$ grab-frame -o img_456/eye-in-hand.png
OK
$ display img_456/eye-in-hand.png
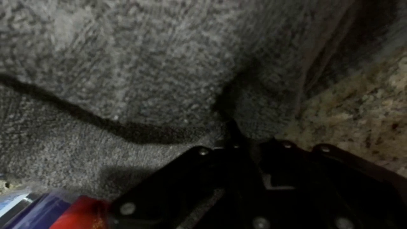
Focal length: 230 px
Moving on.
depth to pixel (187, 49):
3.2 in
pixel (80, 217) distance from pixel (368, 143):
7.8 in
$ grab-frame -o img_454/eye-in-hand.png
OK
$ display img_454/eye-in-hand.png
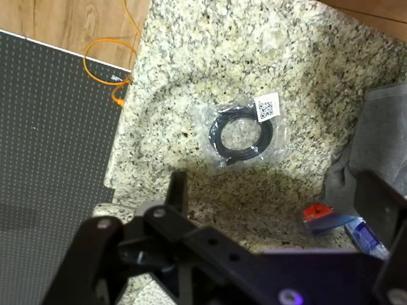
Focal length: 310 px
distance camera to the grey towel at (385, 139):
24.6 in
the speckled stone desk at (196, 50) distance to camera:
22.3 in
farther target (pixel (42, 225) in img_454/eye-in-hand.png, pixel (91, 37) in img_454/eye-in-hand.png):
pixel (42, 225) in img_454/eye-in-hand.png
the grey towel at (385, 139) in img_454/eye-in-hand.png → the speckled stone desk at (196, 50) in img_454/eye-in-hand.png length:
16.5 in
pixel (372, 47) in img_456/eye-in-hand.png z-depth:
5.4 in
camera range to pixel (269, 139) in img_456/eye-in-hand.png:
5.4 in
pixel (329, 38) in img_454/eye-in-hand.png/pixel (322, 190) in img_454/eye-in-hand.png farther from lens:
pixel (322, 190) in img_454/eye-in-hand.png
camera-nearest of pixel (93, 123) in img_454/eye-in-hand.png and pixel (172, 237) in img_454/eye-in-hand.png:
pixel (172, 237) in img_454/eye-in-hand.png
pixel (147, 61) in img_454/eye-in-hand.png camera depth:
22.4 in
